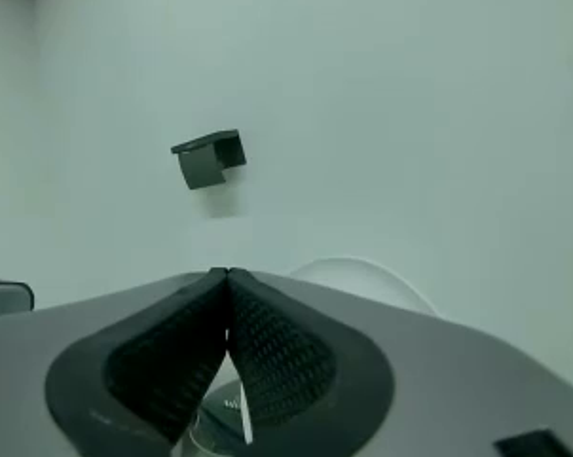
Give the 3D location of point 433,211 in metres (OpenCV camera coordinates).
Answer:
(0.337, -0.025, 0.658)

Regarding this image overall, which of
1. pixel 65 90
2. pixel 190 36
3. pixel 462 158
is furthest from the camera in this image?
pixel 65 90

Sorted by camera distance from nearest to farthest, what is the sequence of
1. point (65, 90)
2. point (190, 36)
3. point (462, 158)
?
1. point (462, 158)
2. point (190, 36)
3. point (65, 90)

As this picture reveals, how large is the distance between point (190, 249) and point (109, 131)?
0.579 metres

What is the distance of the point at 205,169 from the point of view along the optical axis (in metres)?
0.723

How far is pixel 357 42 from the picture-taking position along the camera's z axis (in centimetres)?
57.6

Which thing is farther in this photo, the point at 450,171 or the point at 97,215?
the point at 97,215

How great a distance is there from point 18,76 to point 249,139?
1398mm

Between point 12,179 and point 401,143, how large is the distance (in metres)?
1.595

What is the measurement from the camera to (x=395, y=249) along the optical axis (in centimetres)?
71.7

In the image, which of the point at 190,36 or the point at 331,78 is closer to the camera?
the point at 331,78

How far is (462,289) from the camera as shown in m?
0.692

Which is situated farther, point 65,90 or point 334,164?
point 65,90

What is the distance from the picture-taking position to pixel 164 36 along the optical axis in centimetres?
73.6

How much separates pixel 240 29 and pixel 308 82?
259mm

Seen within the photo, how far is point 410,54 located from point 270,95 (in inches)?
14.15

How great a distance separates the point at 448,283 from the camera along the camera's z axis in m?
0.699

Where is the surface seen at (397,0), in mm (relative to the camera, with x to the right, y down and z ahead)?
(283, -487, 511)

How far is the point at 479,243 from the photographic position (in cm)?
64.6

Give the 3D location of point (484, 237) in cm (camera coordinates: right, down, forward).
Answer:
(45.2, 4.6, 63.7)

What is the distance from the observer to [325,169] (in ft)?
2.333

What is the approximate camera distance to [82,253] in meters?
1.237

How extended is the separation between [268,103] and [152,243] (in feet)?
2.232
